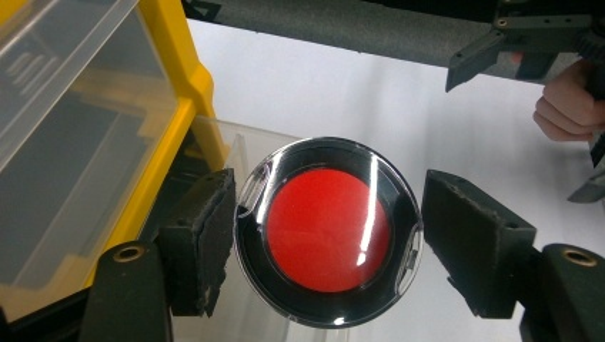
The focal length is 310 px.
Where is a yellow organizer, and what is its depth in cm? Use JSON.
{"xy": [106, 80], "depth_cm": 11.4}
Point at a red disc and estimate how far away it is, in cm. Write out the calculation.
Location: (328, 231)
Edges: (268, 215), (387, 245)
Size in pixels = sqrt((387 - 268)^2 + (245 - 215)^2) = 123 px
Real size: about 3.4 cm
Distance = focal length * real size / size in pixels = 310 * 3.4 / 123 = 8.6 cm
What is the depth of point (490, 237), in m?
0.068
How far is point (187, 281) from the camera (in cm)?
6.5
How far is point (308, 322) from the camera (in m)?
0.077
